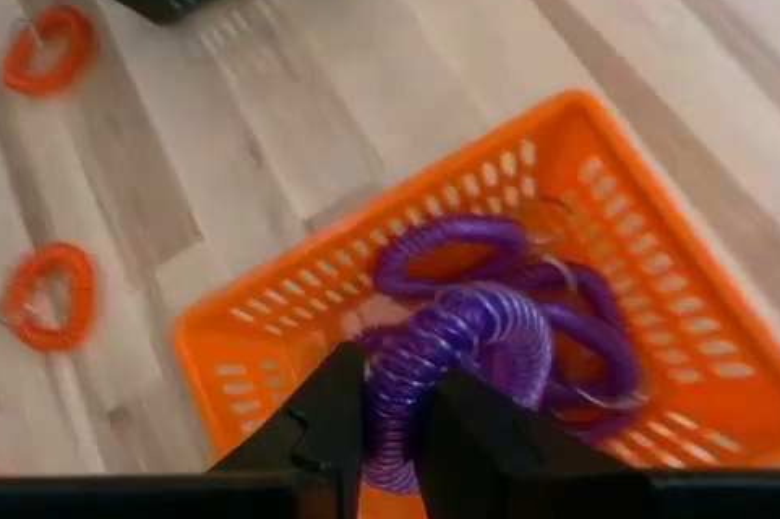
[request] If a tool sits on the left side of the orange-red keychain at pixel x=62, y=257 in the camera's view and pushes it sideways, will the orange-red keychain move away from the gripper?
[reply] no
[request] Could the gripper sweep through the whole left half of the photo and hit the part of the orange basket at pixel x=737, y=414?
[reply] no
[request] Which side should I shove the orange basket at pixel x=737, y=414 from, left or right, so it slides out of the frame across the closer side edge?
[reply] left
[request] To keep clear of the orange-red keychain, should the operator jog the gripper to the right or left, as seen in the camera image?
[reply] right
